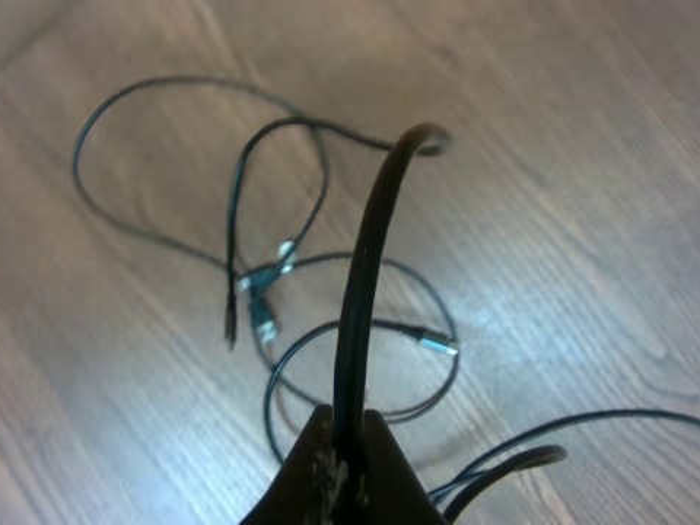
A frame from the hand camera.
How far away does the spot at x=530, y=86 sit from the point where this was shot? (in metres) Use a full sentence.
From the lens, the spot at x=530, y=86 is about 0.335m away.
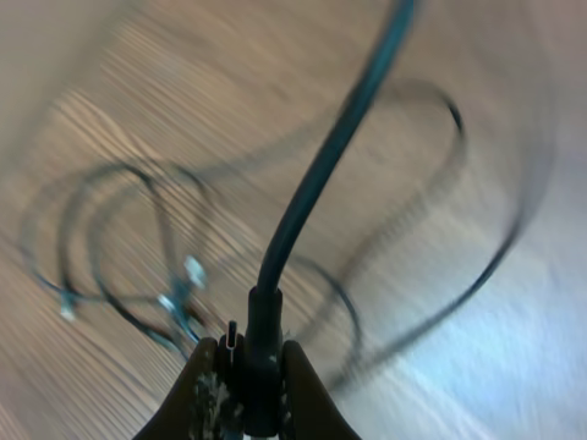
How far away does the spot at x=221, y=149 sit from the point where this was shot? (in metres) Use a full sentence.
From the lens, the spot at x=221, y=149 is about 0.373m away.
